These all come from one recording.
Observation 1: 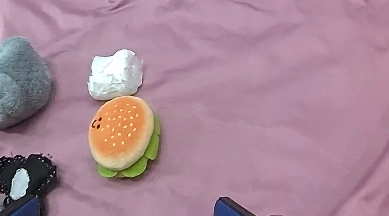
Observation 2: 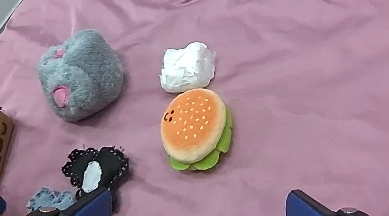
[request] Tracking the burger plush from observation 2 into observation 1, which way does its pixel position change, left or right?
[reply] Left.
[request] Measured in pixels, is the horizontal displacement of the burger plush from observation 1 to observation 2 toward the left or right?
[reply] Right.
